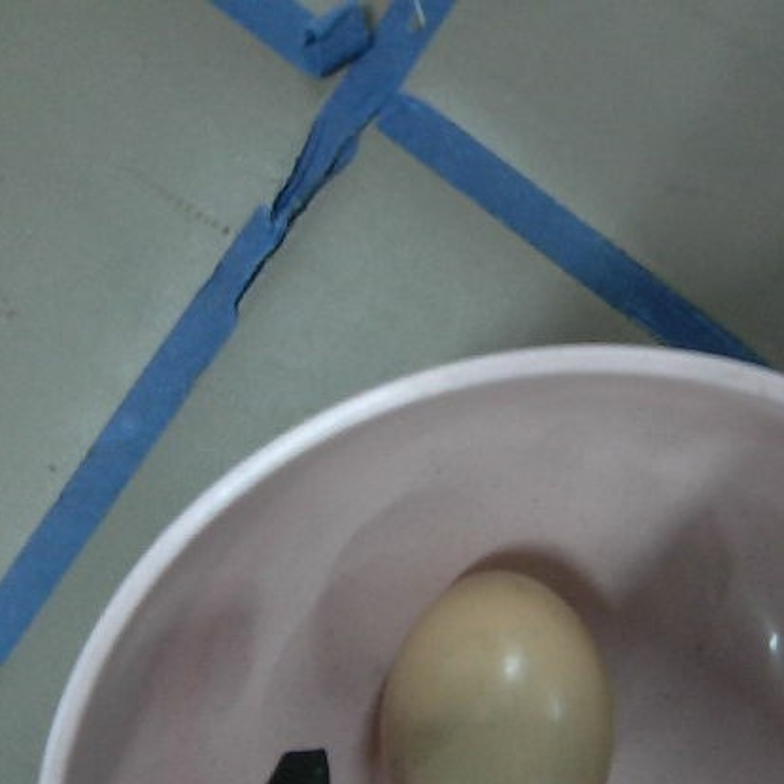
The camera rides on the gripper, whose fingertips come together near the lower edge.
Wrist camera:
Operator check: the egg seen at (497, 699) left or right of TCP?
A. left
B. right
A
